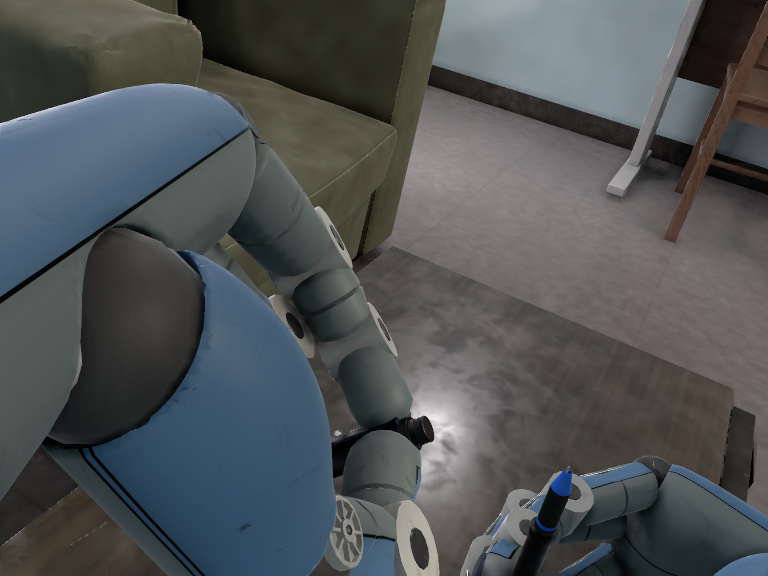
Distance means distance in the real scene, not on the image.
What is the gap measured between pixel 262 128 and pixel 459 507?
89.3 centimetres

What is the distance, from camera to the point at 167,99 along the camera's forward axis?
159 mm

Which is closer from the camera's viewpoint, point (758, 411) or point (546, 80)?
point (758, 411)

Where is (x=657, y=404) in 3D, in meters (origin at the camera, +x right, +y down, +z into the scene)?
(0.283, 0.121, 0.706)

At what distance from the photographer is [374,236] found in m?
1.62

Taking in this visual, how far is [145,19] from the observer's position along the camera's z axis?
65.7cm

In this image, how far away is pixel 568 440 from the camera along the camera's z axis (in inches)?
25.15

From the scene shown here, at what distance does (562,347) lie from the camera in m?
0.76

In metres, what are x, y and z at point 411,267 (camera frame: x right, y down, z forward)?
(0.035, -0.026, 0.857)

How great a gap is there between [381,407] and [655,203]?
2.28 metres

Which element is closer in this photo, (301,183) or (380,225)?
(301,183)

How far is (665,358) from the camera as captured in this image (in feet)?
5.04

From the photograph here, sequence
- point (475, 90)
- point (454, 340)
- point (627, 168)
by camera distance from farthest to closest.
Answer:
point (475, 90)
point (627, 168)
point (454, 340)

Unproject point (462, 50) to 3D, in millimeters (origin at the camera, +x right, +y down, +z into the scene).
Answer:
(335, -1013, 2911)

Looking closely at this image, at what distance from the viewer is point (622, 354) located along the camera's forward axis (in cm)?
77.2

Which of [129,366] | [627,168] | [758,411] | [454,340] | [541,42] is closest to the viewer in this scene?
[129,366]

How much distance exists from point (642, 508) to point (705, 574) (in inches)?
2.04

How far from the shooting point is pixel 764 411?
4.694 ft

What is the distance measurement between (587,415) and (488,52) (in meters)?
2.47

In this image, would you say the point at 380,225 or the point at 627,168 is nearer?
the point at 380,225

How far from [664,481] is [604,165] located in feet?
7.53

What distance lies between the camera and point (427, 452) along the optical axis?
1.957 ft

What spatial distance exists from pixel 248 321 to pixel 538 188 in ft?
7.27
